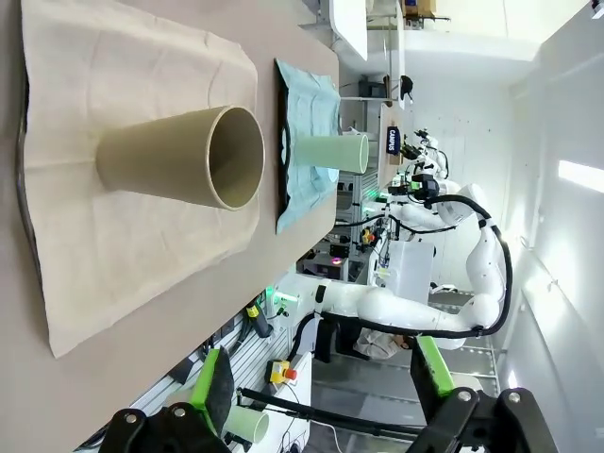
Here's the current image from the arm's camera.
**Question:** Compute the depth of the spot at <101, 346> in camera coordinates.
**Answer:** 32.9 centimeters

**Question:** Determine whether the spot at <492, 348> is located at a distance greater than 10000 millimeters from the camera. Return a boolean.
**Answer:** false

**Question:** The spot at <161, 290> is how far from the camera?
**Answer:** 41.0 centimeters

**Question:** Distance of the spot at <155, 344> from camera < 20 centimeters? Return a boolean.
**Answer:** false

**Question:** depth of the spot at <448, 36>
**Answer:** 368.4 centimeters

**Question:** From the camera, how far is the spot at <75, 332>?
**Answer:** 28.7 centimeters

